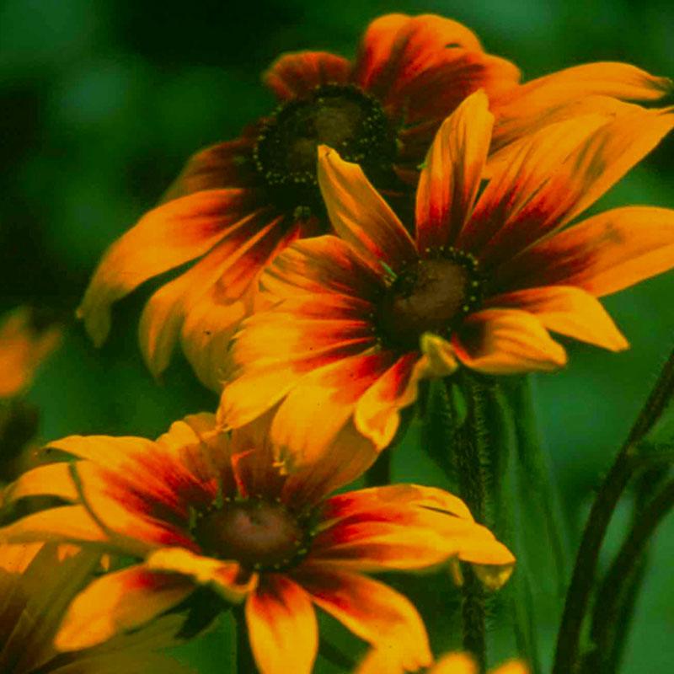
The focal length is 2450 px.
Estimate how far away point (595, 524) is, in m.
0.340
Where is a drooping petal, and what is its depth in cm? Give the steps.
Position in the image: (158, 248)
Endpoints: (77, 312), (244, 189)
Size in pixels = sqrt((244 - 77)**2 + (312 - 189)**2) = 207 px
Real size ~ 3.3 cm
Distance from the camera = focal length * real size / size in pixels = 2450 * 3.3 / 207 = 39.1 cm
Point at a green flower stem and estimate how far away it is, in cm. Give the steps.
Position in the image: (474, 502)
Endpoints: (472, 376), (479, 669)
Size in pixels = sqrt((479 - 472)**2 + (669 - 376)**2) = 293 px
Real size ~ 4.1 cm
Distance from the camera = focal length * real size / size in pixels = 2450 * 4.1 / 293 = 34.3 cm
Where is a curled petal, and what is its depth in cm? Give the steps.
Position in the image: (566, 314)
Endpoints: (492, 297), (628, 345)
Size in pixels = sqrt((628 - 492)**2 + (345 - 297)**2) = 144 px
Real size ~ 1.9 cm
Distance from the camera = focal length * real size / size in pixels = 2450 * 1.9 / 144 = 32.3 cm
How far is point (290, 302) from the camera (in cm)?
34.6
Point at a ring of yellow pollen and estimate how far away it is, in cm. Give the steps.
Position in the image: (317, 128)
Endpoints: (258, 170), (382, 111)
Size in pixels = sqrt((382 - 258)**2 + (170 - 111)**2) = 137 px
Real size ~ 2.2 cm
Distance from the camera = focal length * real size / size in pixels = 2450 * 2.2 / 137 = 39.3 cm
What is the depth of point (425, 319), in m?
0.340
